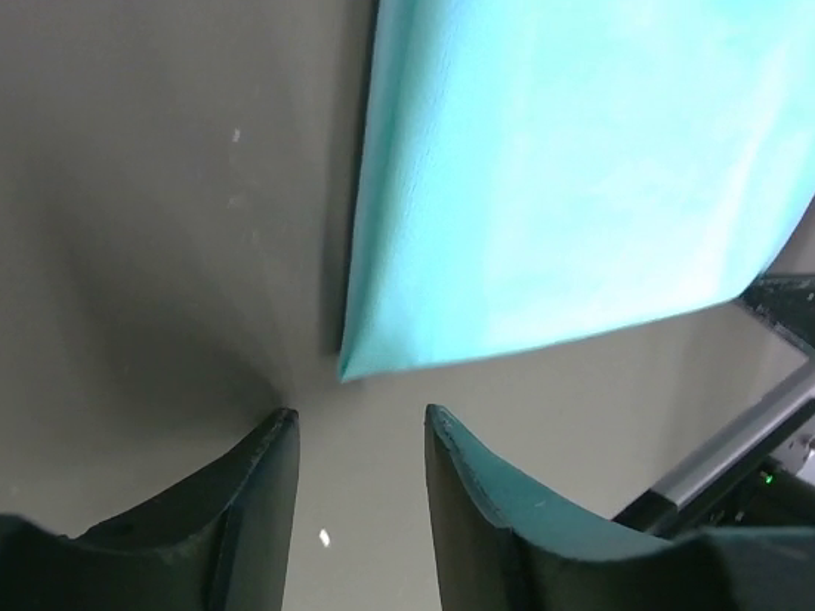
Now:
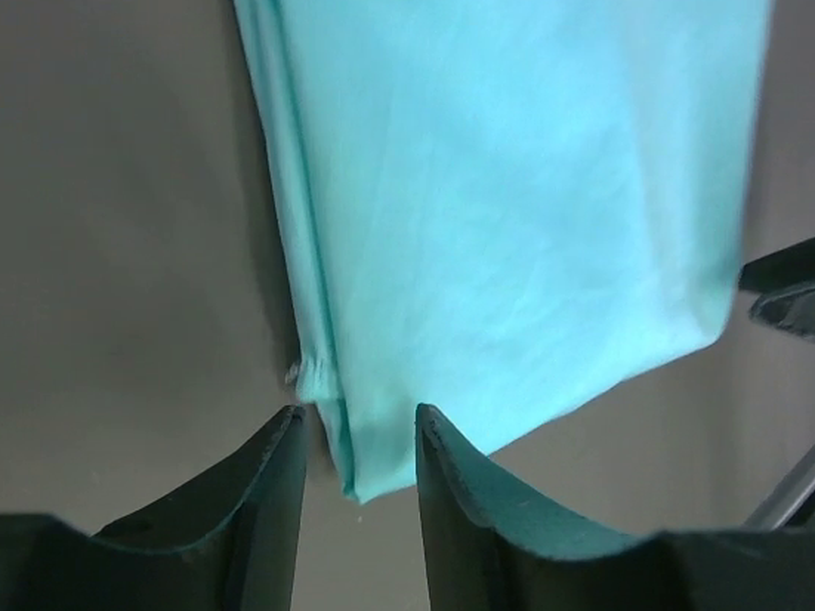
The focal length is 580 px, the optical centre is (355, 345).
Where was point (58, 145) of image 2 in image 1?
out of view
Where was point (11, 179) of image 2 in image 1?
out of view
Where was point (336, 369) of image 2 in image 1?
moved
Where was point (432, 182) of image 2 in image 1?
out of view
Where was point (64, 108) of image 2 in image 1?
out of view
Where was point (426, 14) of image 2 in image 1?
out of view
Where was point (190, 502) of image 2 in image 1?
on the gripper
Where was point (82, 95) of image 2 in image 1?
out of view
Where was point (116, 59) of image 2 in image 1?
out of view
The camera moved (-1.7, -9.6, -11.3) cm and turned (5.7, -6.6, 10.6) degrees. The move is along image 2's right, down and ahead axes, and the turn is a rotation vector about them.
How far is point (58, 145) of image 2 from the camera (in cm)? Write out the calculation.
In image 1: out of view, so can't triangulate
Depth ~ 14.7 cm
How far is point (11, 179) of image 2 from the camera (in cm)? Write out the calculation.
In image 1: out of view, so can't triangulate
Depth ~ 14.3 cm
